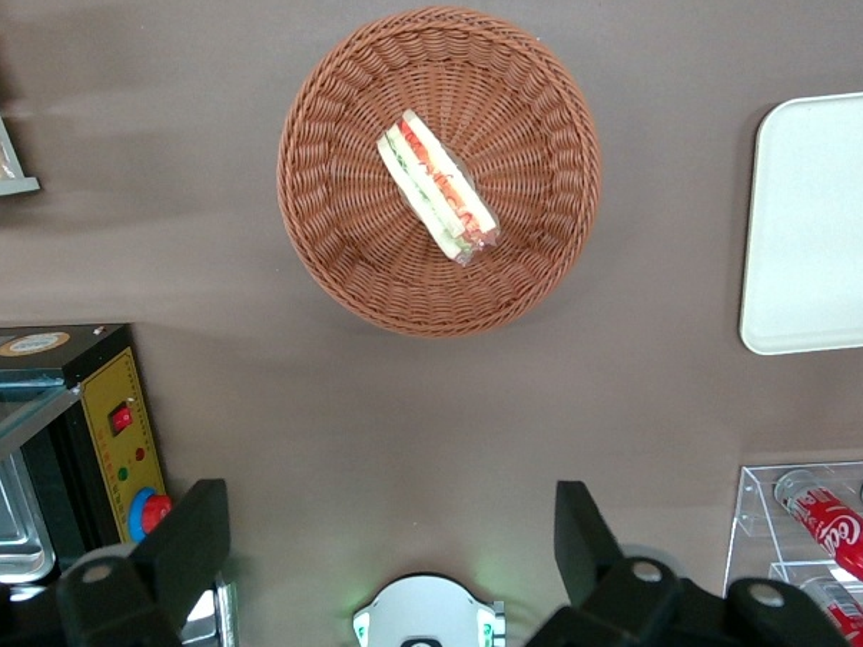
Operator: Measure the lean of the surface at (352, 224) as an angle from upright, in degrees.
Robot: 87
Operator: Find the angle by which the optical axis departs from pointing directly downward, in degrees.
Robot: 20
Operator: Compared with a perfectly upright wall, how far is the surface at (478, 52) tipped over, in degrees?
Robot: 25
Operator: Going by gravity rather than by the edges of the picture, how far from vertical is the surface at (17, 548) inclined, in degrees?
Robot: 88
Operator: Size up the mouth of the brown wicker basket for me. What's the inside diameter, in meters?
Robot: 0.273
